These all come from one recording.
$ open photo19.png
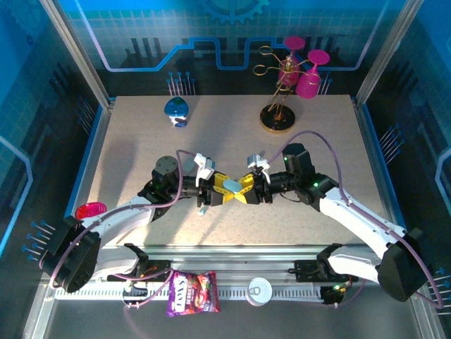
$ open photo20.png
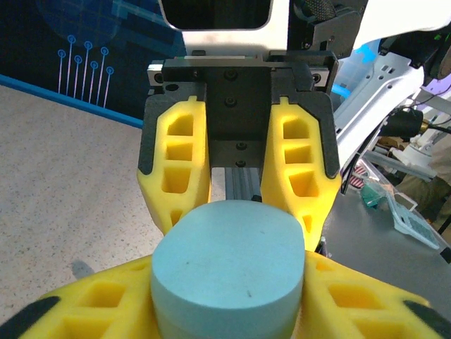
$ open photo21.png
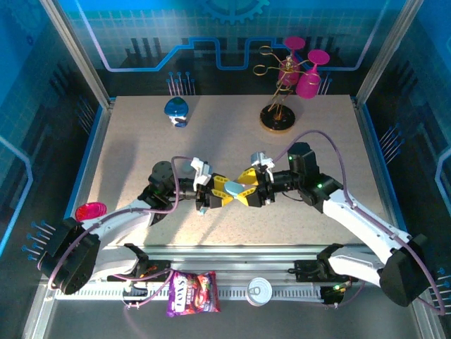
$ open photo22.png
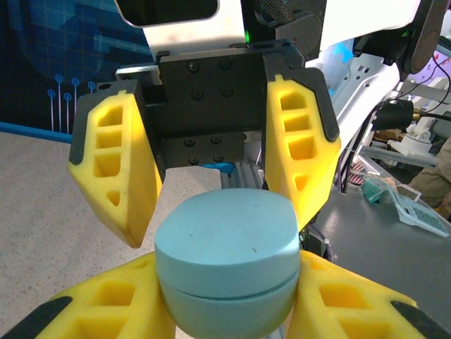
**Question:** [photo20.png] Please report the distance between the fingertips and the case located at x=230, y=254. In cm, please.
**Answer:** 2.5 centimetres

